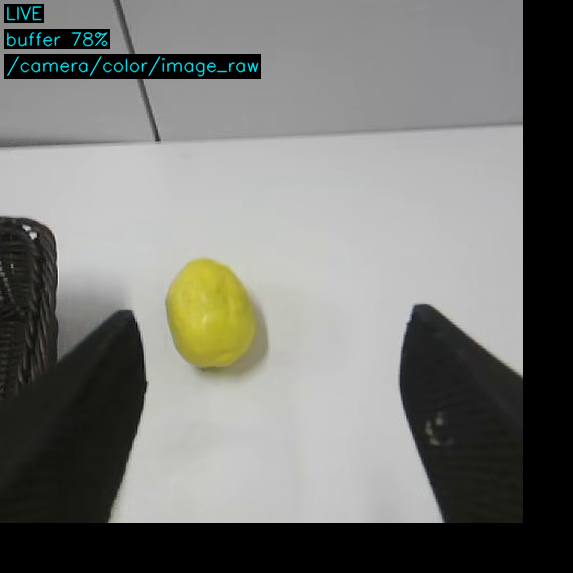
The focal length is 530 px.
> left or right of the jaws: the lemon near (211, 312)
left
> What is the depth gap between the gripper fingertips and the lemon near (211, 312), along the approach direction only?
8.1 inches
